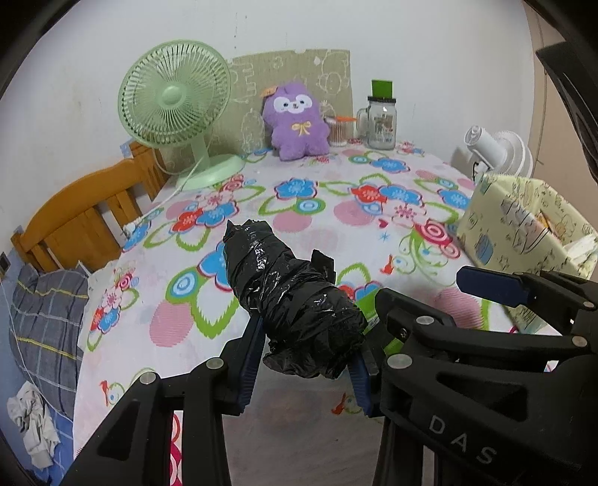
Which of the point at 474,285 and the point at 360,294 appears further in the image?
the point at 360,294

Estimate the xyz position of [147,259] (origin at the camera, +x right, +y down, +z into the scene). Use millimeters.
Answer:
(-226, -3, 284)

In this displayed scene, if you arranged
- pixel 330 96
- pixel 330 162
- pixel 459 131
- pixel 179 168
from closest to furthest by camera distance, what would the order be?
1. pixel 330 162
2. pixel 330 96
3. pixel 179 168
4. pixel 459 131

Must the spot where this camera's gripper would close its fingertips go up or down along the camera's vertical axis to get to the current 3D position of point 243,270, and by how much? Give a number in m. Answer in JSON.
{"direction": "up", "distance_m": 0.029}

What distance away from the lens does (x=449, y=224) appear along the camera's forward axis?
273mm

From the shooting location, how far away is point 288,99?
441 millimetres

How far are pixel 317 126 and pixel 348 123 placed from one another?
9.8 centimetres

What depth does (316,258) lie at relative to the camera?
0.423 ft

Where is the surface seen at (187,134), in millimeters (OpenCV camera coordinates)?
(-210, -234, 341)

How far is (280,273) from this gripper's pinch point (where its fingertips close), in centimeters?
3.4

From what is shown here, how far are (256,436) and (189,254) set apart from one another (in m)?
0.234

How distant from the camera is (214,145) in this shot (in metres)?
0.541

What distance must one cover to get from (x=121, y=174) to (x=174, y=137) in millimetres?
311

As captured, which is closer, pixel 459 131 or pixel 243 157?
pixel 243 157

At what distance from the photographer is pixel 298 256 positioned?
10.11 inches

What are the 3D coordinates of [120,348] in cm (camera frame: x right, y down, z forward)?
(-19.7, 9.5, 18.0)

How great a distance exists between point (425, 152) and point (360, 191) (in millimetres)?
331

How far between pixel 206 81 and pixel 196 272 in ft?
1.065

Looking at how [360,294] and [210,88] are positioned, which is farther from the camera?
[210,88]

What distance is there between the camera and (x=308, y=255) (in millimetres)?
256

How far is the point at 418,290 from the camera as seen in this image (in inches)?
8.06

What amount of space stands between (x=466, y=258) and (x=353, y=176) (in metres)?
0.251

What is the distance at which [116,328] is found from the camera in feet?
0.653

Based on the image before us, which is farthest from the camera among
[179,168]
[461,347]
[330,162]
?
[179,168]

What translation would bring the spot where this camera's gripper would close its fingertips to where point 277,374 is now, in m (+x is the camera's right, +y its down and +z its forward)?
(-0.018, 0.053, 0.033)

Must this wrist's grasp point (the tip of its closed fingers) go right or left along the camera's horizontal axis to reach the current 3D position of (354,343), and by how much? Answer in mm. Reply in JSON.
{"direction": "right", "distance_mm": 21}

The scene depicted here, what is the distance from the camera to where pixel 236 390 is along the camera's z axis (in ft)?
0.219
